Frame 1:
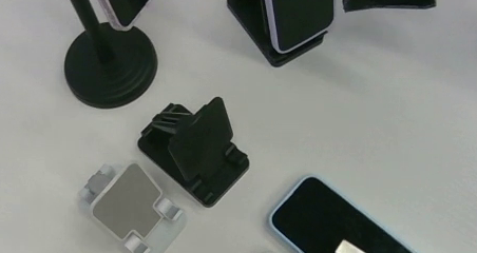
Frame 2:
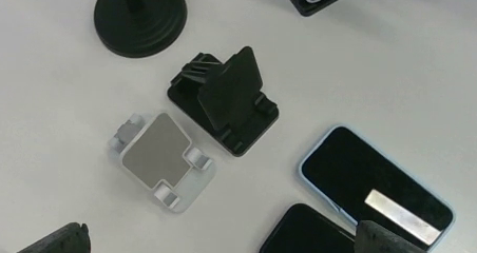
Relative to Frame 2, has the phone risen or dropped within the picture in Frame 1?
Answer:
Dropped
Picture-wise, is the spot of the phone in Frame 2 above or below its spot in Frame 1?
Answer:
Above
